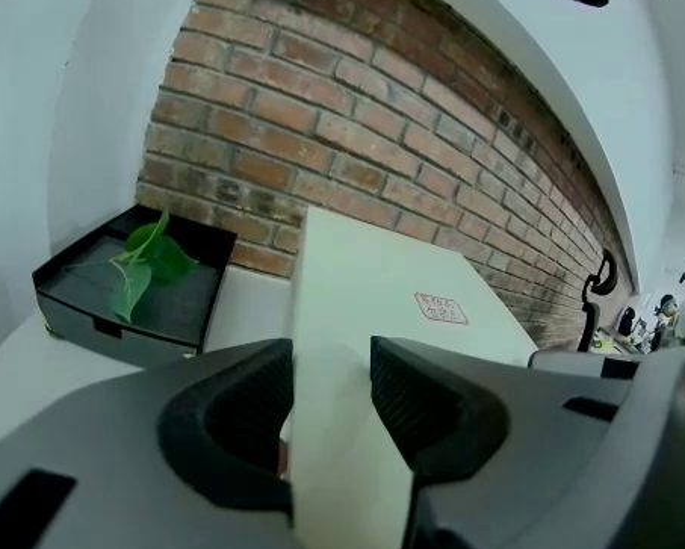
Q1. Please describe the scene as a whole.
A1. A gripper with grey arms and black fingertips is positioned around a pale, box-like object bearing a red printed mark. To the left, green leaves lie in a dark open tray on a white surface. An exposed brick wall bordered by white walls fills the background, with assorted items visible at the far right.

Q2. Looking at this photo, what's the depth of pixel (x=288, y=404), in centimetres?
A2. 10.0 cm

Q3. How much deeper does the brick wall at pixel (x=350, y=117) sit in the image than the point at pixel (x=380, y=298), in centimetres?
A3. 22.1 cm

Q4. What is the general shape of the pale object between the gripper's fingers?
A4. Rectangular and box-like

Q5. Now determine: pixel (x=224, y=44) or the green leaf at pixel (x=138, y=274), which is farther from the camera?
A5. pixel (x=224, y=44)

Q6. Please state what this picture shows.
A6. The picture shows a gripper with black, ridged fingers around a pale box-like object, with a dark tray holding green leaves nearby and a brick wall behind.

